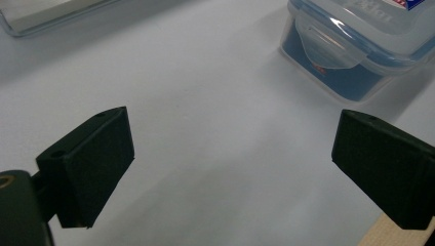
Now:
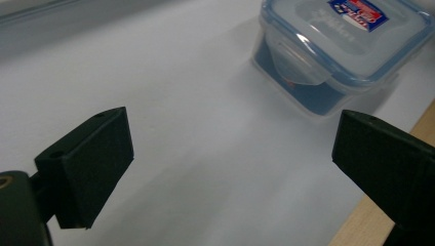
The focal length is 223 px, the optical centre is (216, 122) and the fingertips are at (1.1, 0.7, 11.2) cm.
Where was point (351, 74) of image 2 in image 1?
[390, 54]
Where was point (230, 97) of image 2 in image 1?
[259, 86]
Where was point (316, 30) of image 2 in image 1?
[350, 12]
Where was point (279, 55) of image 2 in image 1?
[309, 41]
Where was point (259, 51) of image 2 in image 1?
[287, 39]
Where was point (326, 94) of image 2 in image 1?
[361, 78]
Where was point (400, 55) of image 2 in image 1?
out of view
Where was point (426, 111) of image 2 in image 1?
out of view
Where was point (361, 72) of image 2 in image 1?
[401, 51]
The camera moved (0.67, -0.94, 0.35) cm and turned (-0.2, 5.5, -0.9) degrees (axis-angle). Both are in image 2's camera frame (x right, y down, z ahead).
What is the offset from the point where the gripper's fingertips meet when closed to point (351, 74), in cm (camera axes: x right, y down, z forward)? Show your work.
In image 1: (390, 54)
Lens distortion: small
With the camera's turn undone = (390, 54) rotated by (0.2, -5.5, 0.9) degrees = (359, 60)
Parallax in y = 60 − 74 = -14 px
Pixels from centre = 60 − 122 = -62 px
Depth = (focal length × move down − pixels from centre × move ahead) ÷ parallax = (223 × (-0.94) − (-62) × 0.35) ÷ (-14) = (-209.62 − (-21.7)) ÷ (-14) = -187.92 ÷ (-14) = 13.4 cm
Right of the camera = (x − centre x) × depth ÷ focal length = (351 − 216) × 13.4 ÷ 223 = 8.1 cm
Down from the camera = (y − centre y) × depth ÷ focal length = (74 − 122) × 13.4 ÷ 223 = -2.9 cm
Offset = (right, down, depth) − fingertips = (8.1, -2.9, 13.4) − (1.1, 0.7, 11.2) = (7.0, -3.6, 2.2) cm
Is that point where the fingertips would close? no
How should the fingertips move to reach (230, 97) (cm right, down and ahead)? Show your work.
In image 1: (259, 86)
Lens distortion: small
With the camera's turn undone = (259, 86) rotated by (0.2, -5.5, 0.9) degrees = (238, 86)
Parallax in y = 86 − 97 = -11 px
Pixels from centre = 86 − 122 = -36 px
Depth = (focal length × move down − pixels from centre × move ahead) ÷ parallax = (223 × (-0.94) − (-36) × 0.35) ÷ (-11) = (-209.62 − (-12.6)) ÷ (-11) = -197.02 ÷ (-11) = 17.9 cm
Right of the camera = (x − centre x) × depth ÷ focal length = (230 − 216) × 17.9 ÷ 223 = 1.1 cm
Down from the camera = (y − centre y) × depth ÷ focal length = (97 − 122) × 17.9 ÷ 223 = -2.0 cm
Offset = (right, down, depth) − fingertips = (1.1, -2.0, 17.9) − (1.1, 0.7, 11.2) = (0.0, -2.7, 6.7) cm
Is that point where the fingertips would close? no
